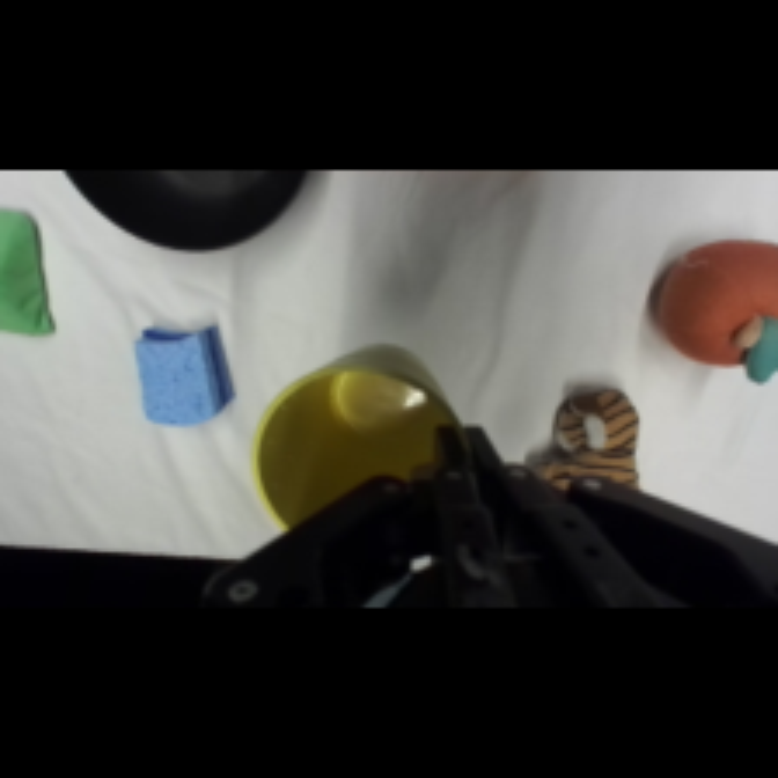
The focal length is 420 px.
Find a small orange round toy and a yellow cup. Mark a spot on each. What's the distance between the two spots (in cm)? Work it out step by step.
Small orange round toy: pixel (717, 303), depth ≈ 28.8 cm
Yellow cup: pixel (376, 411), depth ≈ 21.4 cm
Gap in the image plane ≈ 24.2 cm
Depth gap = 28.8 − 21.4 = 7.4 cm
Straight-line distance = √(gap in the image plane² + depth gap²) = √(24.2² + 7.4²) = 25.3 cm
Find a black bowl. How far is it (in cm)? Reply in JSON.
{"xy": [171, 210], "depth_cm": 31.0}
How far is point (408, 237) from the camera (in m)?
0.337
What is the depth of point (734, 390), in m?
0.381
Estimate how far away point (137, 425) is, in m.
0.390
